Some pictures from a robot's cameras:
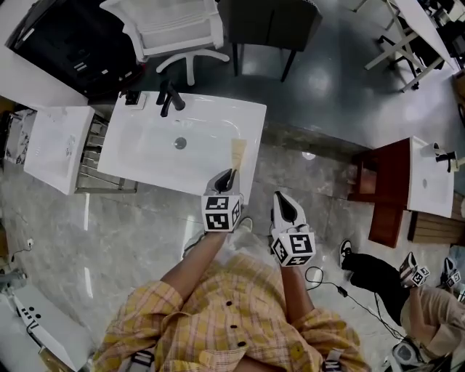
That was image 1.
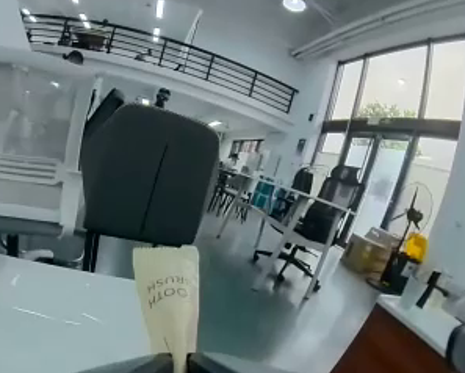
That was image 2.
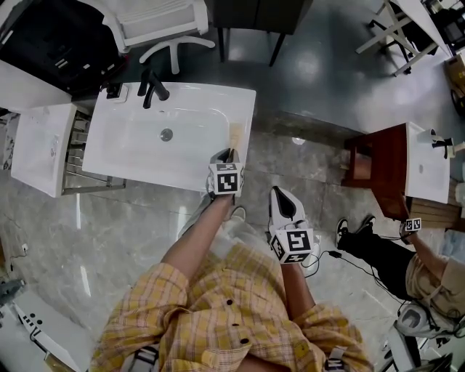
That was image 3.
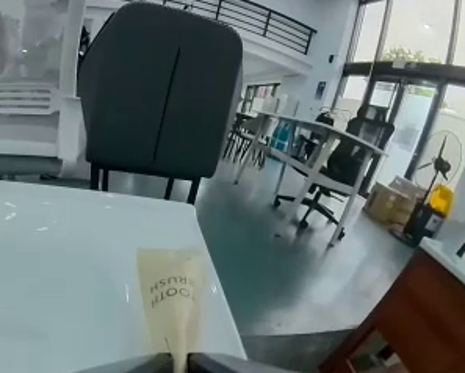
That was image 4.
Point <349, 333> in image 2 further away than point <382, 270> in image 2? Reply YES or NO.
NO
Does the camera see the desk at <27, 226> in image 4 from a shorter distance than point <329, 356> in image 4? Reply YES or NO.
YES
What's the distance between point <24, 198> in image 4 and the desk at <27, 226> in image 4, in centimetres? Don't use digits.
Six centimetres
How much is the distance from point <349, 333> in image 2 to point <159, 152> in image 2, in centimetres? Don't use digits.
One hundred seventy-one centimetres
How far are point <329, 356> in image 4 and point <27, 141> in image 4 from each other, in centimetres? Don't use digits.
One hundred thirty-six centimetres
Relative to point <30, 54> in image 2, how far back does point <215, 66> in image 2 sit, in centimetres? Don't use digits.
Five hundred twenty-three centimetres
